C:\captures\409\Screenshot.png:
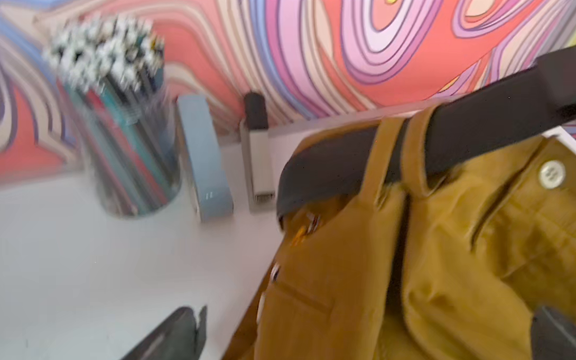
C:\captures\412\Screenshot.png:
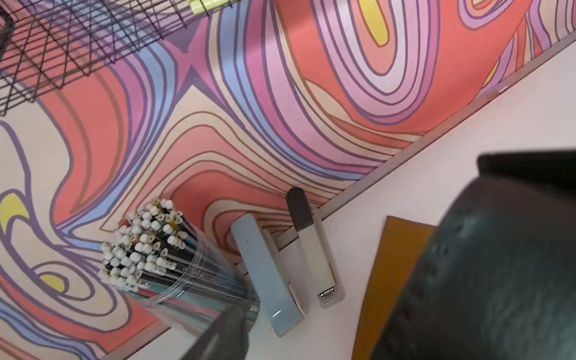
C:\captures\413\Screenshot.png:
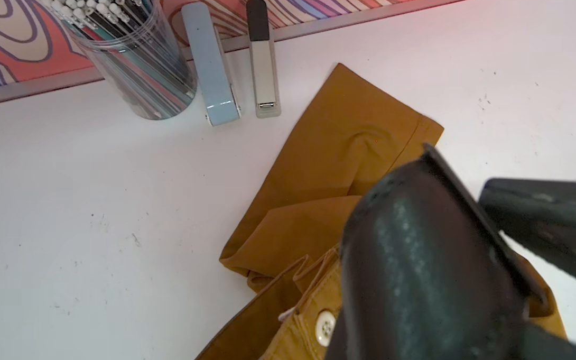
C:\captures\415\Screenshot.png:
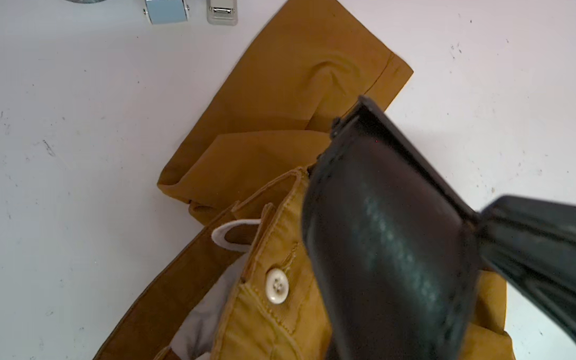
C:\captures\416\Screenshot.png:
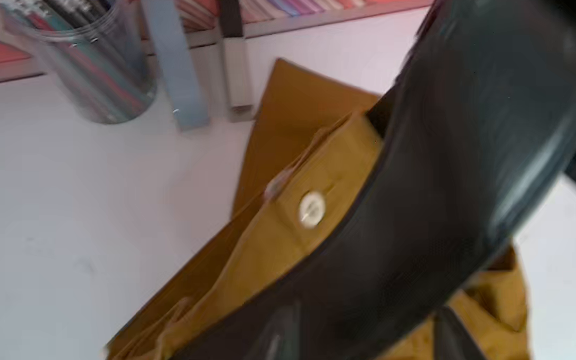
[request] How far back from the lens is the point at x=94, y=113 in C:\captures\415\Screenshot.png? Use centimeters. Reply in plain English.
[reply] Close to 40 centimeters.
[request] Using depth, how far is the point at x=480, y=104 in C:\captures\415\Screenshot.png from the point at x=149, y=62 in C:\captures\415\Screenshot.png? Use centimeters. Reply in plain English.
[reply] It's about 44 centimeters.
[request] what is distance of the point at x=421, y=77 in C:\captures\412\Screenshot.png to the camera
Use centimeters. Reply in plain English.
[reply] It's 52 centimeters away.
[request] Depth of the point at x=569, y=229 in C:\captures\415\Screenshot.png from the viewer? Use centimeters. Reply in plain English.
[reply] Looks like 6 centimeters.
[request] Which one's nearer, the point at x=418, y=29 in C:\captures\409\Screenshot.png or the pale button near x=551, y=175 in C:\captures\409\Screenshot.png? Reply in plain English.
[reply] I'd say the pale button near x=551, y=175 in C:\captures\409\Screenshot.png.
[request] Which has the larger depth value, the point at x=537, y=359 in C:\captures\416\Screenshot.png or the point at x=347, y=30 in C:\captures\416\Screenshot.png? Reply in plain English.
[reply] The point at x=347, y=30 in C:\captures\416\Screenshot.png is farther.
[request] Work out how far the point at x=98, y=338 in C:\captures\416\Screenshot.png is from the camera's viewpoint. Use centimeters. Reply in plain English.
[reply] Around 39 centimeters.
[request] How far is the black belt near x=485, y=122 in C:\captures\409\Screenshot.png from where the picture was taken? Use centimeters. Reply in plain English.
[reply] Depth: 14 centimeters.
